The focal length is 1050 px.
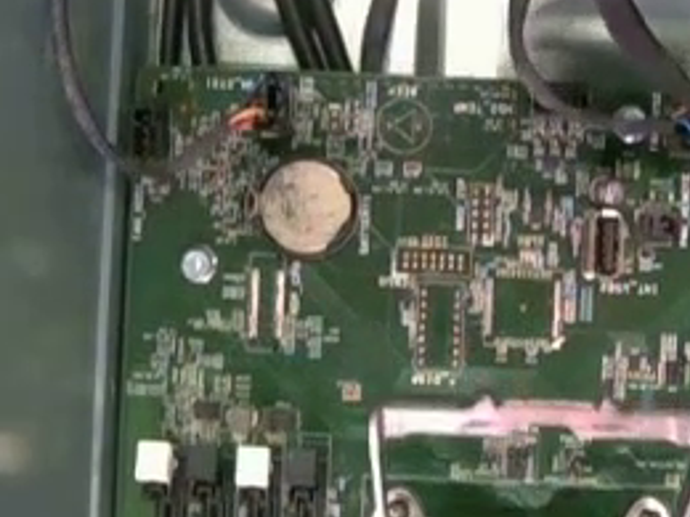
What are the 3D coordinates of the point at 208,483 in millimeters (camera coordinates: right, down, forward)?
(-28, 47, 227)

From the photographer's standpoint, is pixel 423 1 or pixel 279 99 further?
pixel 423 1

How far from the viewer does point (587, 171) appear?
0.751ft

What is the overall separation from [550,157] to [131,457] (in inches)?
4.48

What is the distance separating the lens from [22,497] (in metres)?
0.20

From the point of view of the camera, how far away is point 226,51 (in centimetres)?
25.4

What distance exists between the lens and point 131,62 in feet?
0.79

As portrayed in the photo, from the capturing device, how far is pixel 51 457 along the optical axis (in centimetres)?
21.8

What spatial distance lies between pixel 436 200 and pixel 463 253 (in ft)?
0.04

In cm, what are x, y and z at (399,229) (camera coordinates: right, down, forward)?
(1.3, -0.7, 23.5)

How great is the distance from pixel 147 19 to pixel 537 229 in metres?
0.10

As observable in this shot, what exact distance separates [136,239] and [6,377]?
0.06 meters

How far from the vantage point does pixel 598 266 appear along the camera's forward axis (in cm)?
21.7

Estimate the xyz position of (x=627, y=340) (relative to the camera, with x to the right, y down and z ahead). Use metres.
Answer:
(0.063, 0.018, 0.229)

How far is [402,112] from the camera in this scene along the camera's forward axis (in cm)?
23.4

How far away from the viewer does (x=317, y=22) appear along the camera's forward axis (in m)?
0.25

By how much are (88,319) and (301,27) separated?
0.08 m

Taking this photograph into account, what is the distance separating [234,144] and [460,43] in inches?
2.26

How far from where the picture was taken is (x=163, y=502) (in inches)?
9.37
